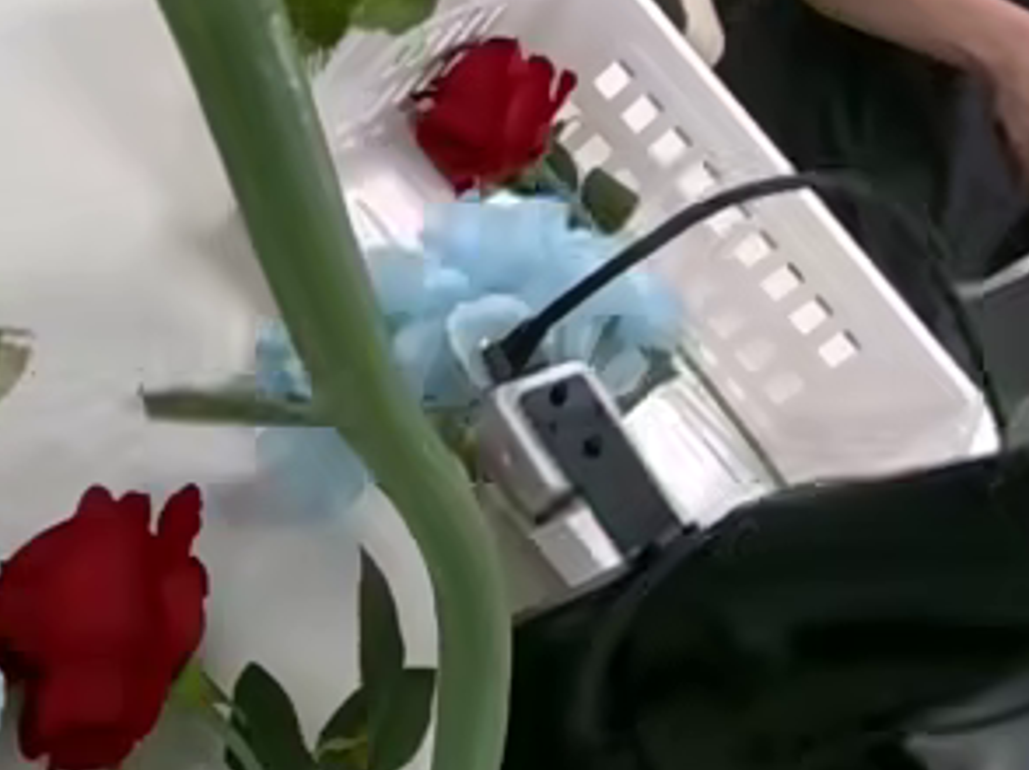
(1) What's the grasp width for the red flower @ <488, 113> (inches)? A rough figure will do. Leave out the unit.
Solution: 3
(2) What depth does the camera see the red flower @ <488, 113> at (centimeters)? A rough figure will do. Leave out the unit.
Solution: 71
